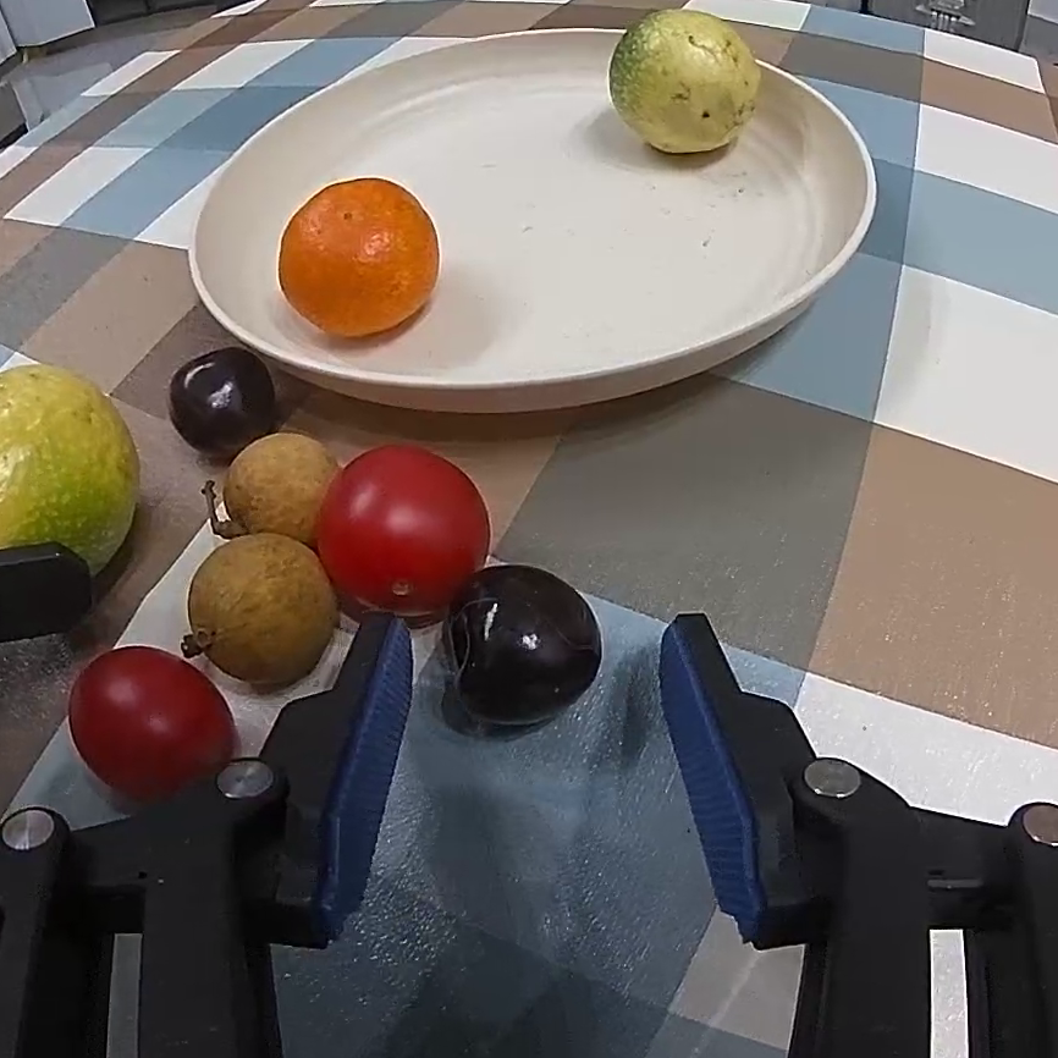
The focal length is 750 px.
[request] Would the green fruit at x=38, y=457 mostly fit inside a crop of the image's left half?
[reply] yes
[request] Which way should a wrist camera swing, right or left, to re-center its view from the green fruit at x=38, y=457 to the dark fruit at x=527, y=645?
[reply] right
